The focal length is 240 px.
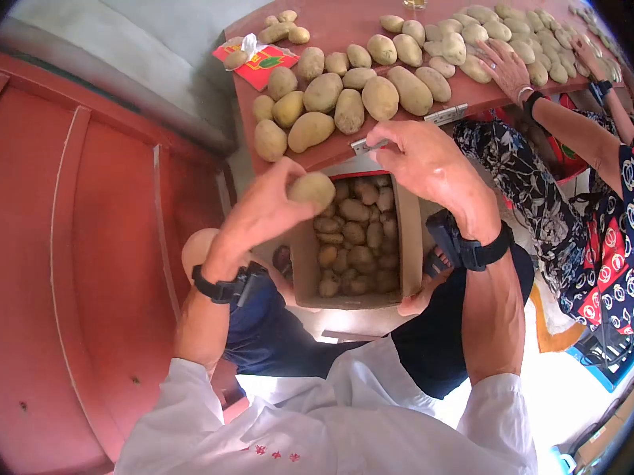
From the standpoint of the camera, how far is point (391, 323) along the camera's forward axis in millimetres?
710

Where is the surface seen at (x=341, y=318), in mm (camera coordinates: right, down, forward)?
(83, 270, 778)

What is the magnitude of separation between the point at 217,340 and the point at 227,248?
16.0 centimetres

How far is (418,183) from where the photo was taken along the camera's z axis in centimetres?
21.7

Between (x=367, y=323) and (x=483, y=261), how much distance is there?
1.984 ft

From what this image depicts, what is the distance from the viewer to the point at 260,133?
41.8cm

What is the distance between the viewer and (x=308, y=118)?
39.5 centimetres

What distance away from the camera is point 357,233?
0.738 metres

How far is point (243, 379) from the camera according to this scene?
0.414m

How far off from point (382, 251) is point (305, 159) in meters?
0.383

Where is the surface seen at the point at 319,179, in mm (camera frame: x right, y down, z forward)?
(4, -85, 347)

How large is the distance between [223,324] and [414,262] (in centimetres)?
44.4

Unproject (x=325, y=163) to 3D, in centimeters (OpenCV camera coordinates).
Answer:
(1.7, -14.3, 45.2)

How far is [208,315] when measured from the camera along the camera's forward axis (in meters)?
0.294

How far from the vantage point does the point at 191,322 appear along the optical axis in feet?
0.935

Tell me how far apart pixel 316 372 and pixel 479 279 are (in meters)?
0.425

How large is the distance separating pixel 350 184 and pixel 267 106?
38.1 cm

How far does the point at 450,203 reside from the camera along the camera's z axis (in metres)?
0.198
